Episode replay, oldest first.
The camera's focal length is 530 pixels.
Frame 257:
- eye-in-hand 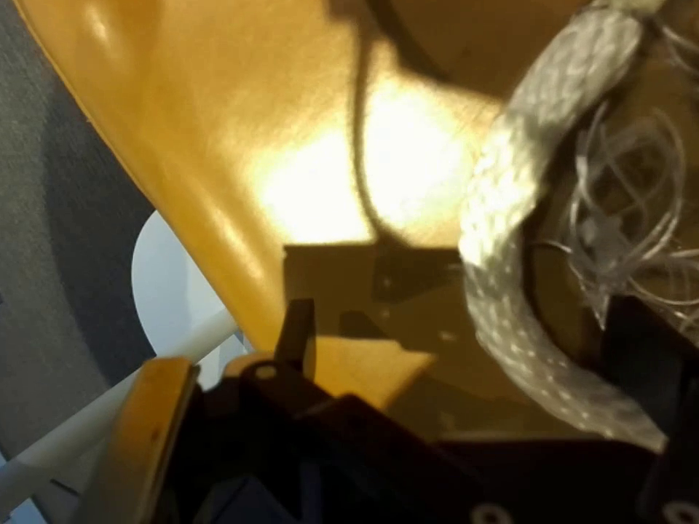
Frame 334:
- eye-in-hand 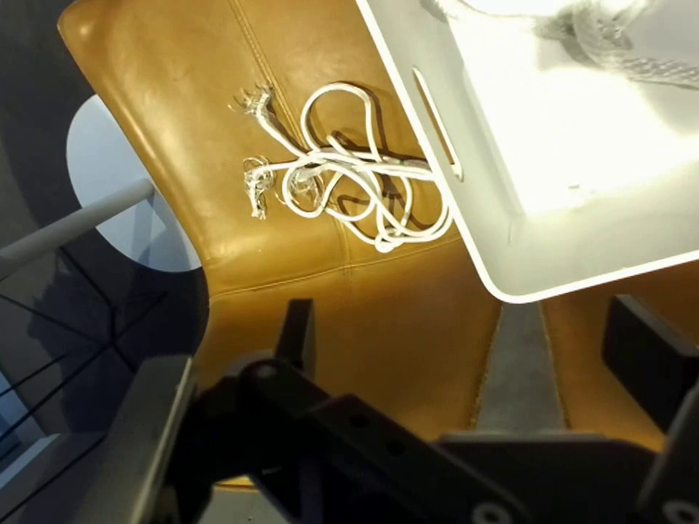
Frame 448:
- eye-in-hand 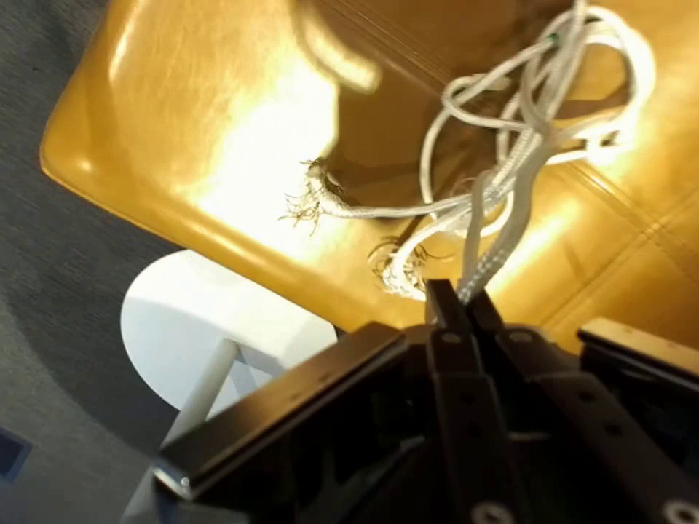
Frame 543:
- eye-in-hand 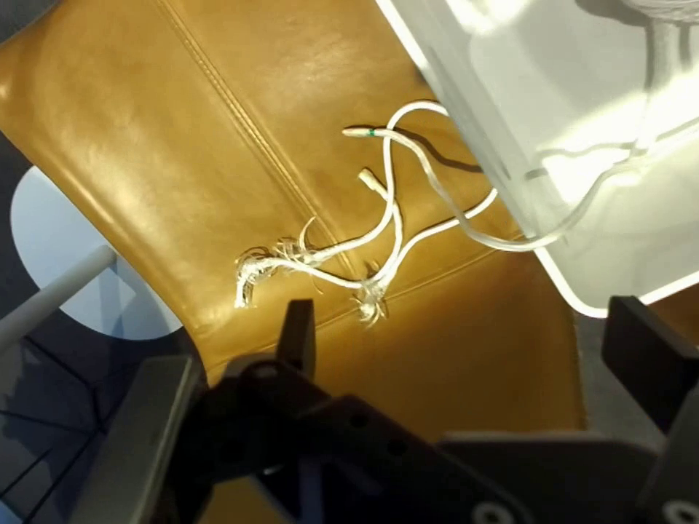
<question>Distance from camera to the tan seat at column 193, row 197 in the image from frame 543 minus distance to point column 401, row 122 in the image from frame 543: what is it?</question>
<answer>approximately 8.2 cm</answer>
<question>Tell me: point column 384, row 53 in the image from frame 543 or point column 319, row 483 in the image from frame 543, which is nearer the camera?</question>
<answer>point column 319, row 483 in the image from frame 543</answer>
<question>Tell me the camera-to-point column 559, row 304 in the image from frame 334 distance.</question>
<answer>approximately 46.0 cm</answer>
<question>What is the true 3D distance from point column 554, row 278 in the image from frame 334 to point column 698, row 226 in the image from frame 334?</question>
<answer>approximately 10.6 cm</answer>
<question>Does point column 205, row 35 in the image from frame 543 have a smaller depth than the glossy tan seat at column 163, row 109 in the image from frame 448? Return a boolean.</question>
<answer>false</answer>
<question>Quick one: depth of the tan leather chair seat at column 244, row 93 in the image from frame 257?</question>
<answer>approximately 17.9 cm</answer>
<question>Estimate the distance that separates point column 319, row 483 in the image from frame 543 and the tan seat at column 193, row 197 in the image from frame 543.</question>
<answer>approximately 49.8 cm</answer>
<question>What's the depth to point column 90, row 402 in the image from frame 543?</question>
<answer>approximately 184.5 cm</answer>
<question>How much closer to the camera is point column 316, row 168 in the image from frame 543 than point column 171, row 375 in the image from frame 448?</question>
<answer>97.4 cm</answer>
